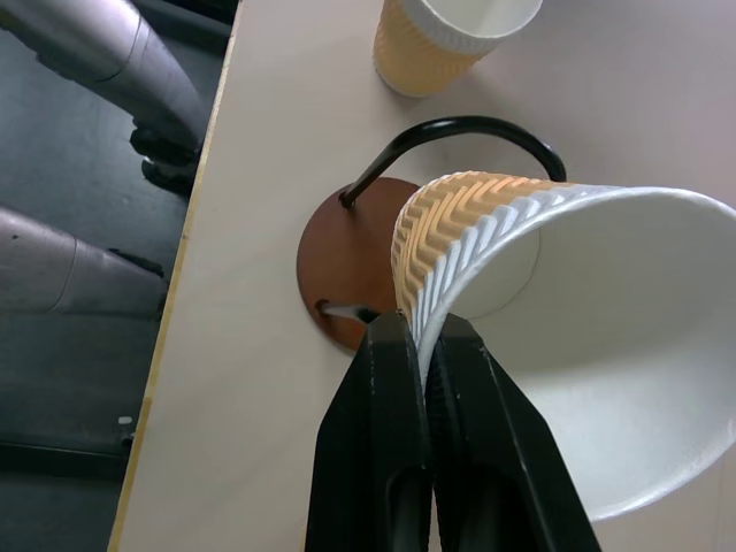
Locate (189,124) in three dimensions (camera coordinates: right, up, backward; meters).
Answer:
(-0.221, 0.192, -0.573)

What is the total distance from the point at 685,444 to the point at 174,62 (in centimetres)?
55.8

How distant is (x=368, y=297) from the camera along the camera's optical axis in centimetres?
26.8

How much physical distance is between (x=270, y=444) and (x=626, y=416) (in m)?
0.199

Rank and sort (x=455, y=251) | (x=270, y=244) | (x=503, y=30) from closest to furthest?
(x=455, y=251) → (x=503, y=30) → (x=270, y=244)

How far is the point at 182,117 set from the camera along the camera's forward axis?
55.0 centimetres

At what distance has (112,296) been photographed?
0.518 meters

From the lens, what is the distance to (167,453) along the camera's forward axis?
0.243 meters

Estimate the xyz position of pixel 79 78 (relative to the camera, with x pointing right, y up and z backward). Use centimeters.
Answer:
(-26.9, 18.8, -42.7)

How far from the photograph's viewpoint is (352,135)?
0.919 ft

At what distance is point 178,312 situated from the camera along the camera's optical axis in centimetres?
24.7

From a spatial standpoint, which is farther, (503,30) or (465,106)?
(465,106)

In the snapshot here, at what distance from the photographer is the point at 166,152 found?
644mm

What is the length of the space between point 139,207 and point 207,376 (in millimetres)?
856

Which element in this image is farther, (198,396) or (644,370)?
(198,396)

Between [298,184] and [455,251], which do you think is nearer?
[455,251]

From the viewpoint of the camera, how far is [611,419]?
109 millimetres

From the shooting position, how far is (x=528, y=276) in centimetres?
14.5

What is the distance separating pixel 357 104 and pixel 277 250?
0.105 meters

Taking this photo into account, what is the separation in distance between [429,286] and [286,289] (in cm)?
19.1

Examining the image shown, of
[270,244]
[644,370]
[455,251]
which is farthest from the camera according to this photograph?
[270,244]

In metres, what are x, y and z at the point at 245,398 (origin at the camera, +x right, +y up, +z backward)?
(-0.066, -0.069, -0.255)

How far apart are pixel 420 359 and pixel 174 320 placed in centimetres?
20.6
